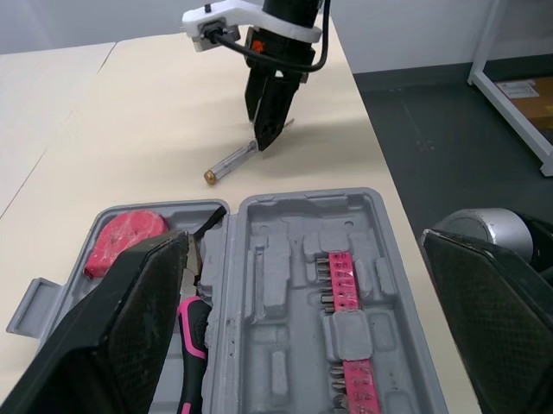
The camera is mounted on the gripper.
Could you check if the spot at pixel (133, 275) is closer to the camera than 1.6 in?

No

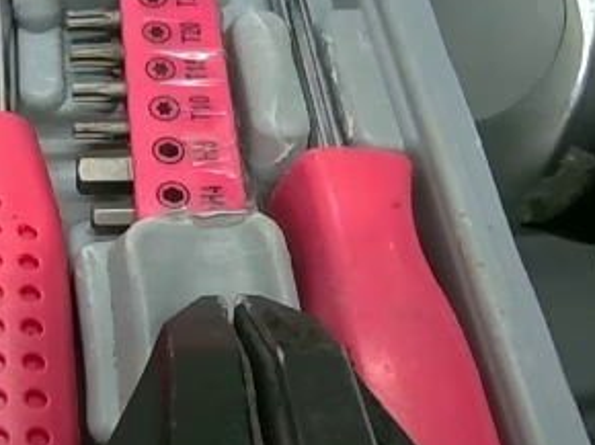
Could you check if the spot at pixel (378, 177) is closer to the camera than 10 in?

Yes

